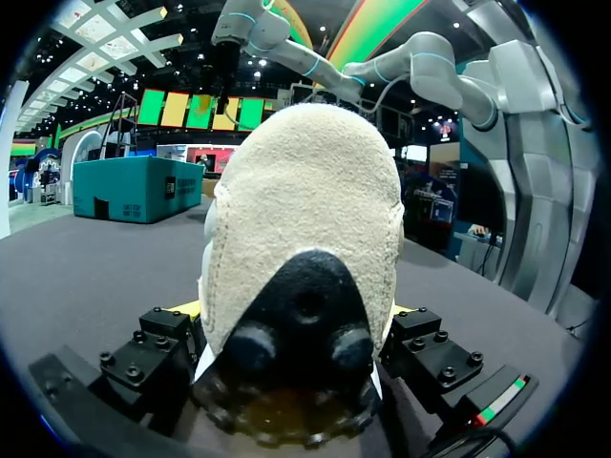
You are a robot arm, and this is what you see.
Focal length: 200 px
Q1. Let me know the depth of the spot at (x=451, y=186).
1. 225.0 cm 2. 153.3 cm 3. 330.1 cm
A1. 3

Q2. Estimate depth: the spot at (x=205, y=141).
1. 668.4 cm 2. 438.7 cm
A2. 2

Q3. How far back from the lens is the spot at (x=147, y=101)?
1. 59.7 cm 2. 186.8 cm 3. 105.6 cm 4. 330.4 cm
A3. 4

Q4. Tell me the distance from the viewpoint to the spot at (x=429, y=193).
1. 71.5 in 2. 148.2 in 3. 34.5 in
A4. 2

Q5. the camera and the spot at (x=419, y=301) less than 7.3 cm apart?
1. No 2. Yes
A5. 1

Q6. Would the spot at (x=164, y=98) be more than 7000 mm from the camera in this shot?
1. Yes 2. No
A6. 2

